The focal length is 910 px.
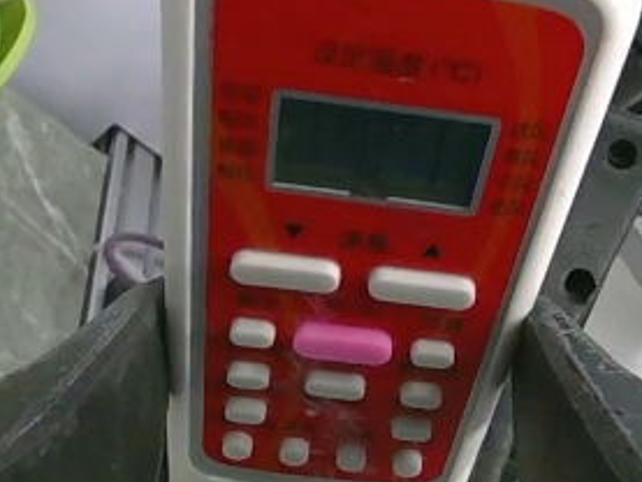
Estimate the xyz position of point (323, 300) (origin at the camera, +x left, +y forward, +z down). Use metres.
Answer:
(-0.001, 0.126, 0.008)

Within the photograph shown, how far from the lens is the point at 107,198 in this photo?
2.359 ft

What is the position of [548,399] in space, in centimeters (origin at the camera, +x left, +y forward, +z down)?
(-2.8, 11.0, 1.9)

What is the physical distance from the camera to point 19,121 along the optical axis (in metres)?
0.693

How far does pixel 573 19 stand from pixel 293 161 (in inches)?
1.48

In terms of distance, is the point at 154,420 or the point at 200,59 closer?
the point at 200,59

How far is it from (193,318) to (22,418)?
0.130ft

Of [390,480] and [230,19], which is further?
[390,480]

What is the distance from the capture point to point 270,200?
117mm

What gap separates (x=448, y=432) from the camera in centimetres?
14.2

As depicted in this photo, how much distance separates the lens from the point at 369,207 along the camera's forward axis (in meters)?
0.117

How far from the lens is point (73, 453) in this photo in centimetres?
9.6

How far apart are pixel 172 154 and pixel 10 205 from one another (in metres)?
0.540

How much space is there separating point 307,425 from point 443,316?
0.030m

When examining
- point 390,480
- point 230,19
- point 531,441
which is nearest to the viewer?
point 230,19

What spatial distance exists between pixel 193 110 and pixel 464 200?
0.117 ft

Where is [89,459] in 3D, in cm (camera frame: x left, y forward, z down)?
(2.5, 10.1, 2.4)

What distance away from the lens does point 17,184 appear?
0.641 metres

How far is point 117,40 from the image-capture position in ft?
2.439

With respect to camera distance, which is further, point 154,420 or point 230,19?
point 154,420

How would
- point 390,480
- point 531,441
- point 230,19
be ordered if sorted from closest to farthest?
point 230,19 < point 531,441 < point 390,480

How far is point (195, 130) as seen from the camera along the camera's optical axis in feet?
0.364

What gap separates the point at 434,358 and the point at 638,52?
19.3cm
